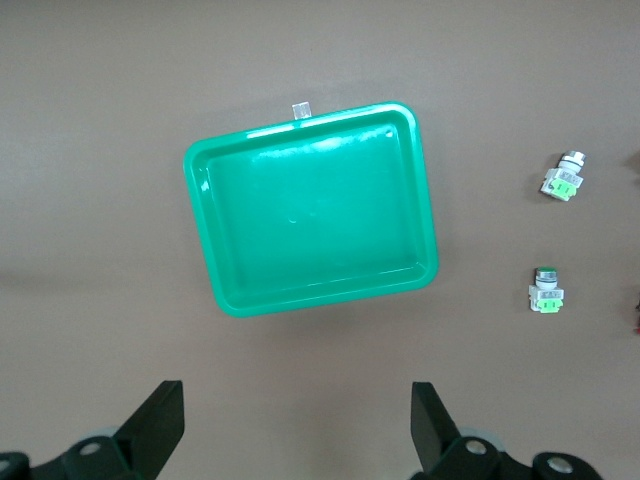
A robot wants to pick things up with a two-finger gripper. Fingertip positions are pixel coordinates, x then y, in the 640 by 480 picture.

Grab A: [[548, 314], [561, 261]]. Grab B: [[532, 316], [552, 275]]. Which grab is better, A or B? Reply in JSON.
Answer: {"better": "A", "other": "finger_hits_object"}

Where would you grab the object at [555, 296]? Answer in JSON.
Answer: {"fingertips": [[523, 288], [563, 287]]}

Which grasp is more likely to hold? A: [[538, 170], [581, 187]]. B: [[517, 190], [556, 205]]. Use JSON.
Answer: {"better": "A", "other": "slips"}

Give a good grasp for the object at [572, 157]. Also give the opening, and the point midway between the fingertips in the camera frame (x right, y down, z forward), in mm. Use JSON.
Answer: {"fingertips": [[536, 169], [585, 186]], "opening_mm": 74, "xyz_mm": [334, -93, 541]}

